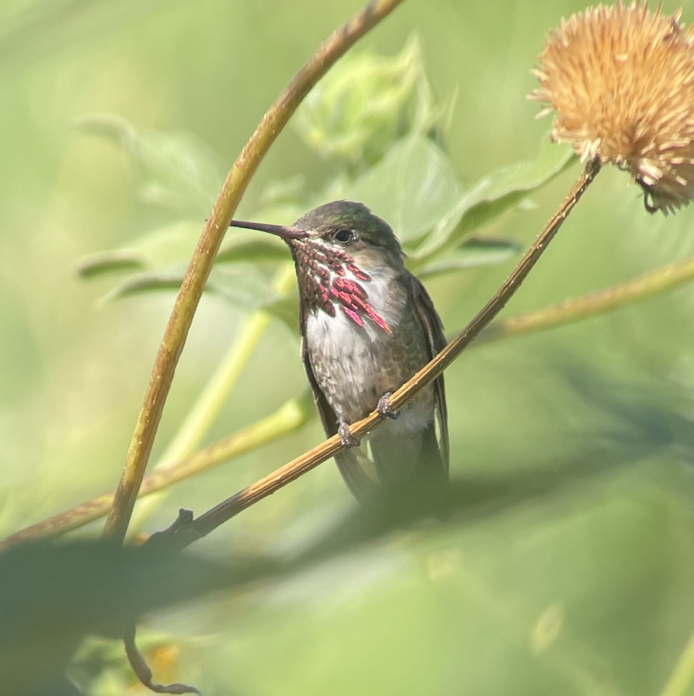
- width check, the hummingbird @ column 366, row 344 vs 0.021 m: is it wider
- Yes
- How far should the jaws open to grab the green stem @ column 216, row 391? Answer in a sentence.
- Side to side, the width of the green stem @ column 216, row 391 is about 0.005 m.
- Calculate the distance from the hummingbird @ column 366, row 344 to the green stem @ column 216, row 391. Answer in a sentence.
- In the real scene, the hummingbird @ column 366, row 344 and the green stem @ column 216, row 391 are separated by 0.079 m, point to point.
